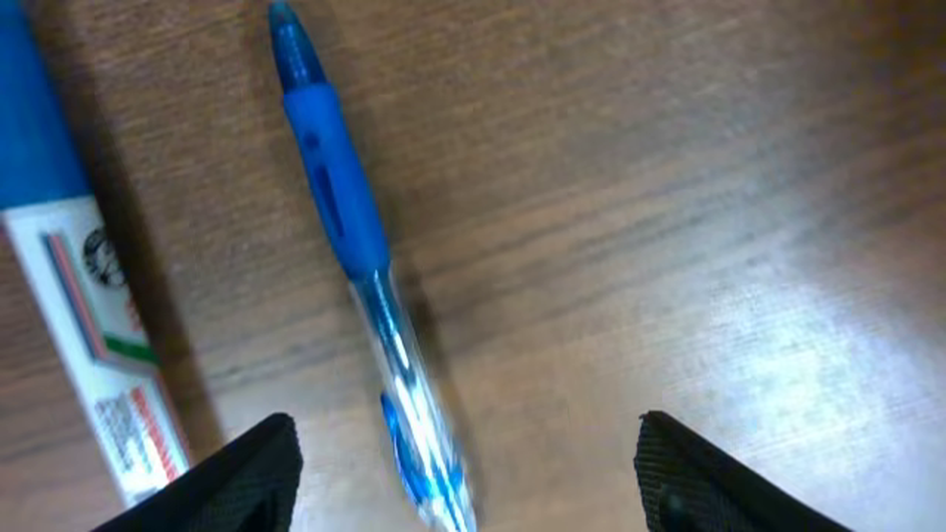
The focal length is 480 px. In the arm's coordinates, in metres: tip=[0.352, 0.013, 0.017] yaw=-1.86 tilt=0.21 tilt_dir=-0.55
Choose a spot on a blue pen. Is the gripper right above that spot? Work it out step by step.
Blue pen: at (429, 460)
Going straight down, the gripper lands at: (463, 364)
Offset right in the picture ~ -0.009 m
Offset up in the picture ~ -0.022 m
Picture right, in the arm's axes = (cos(yaw), sin(yaw)) = (cos(-1.86), sin(-1.86)) = (-0.285, -0.958)
Picture up, in the arm's axes = (-sin(yaw), cos(yaw)) = (0.958, -0.285)
Move = offset right * picture right + offset up * picture up = -0.009 * (-0.285, -0.958) + (-0.022) * (0.958, -0.285) = (-0.019, 0.015) m
Goal = tip + move = (0.352, 0.013) + (-0.019, 0.015) = (0.333, 0.028) m
Distance to move = sqrt((-0.019)**2 + 0.015**2) = 0.024 m
Lined up (within 0.02 m)? 0.024 >= 0.02, so no
